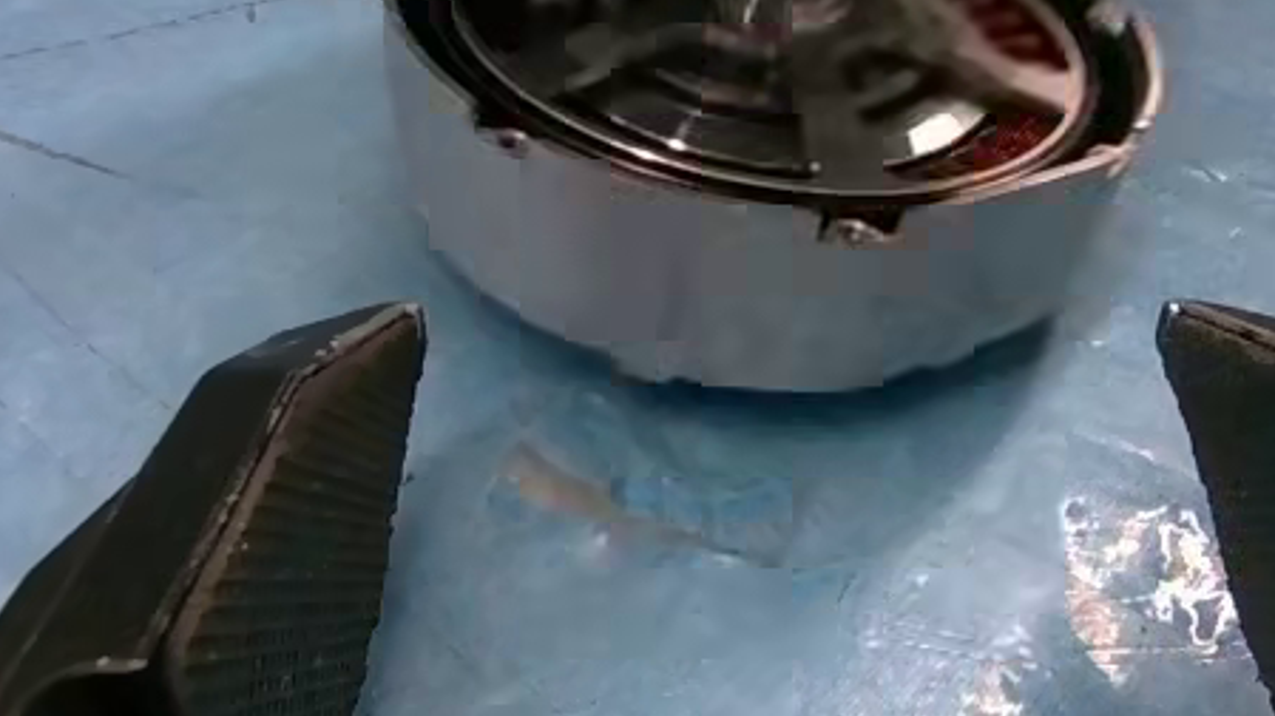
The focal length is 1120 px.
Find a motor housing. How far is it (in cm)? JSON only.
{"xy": [759, 208], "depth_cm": 10.2}
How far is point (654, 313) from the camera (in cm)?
11.3
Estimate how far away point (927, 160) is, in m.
0.12
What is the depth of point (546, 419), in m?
0.12
